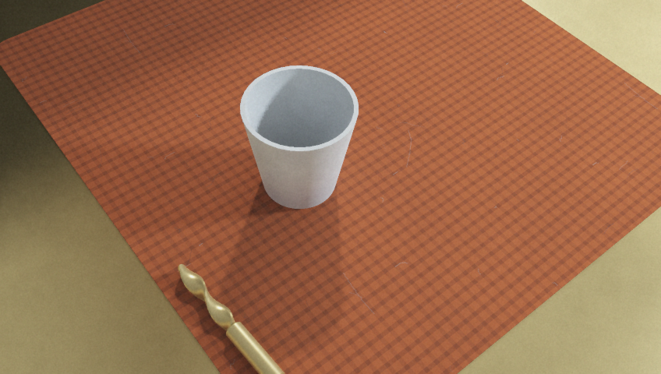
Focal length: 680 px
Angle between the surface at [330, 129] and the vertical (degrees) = 9
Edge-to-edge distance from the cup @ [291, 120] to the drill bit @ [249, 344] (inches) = 3.0
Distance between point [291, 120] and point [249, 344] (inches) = 6.4
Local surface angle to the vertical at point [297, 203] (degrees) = 9
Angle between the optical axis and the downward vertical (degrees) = 37
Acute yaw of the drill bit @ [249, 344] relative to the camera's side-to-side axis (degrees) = 49
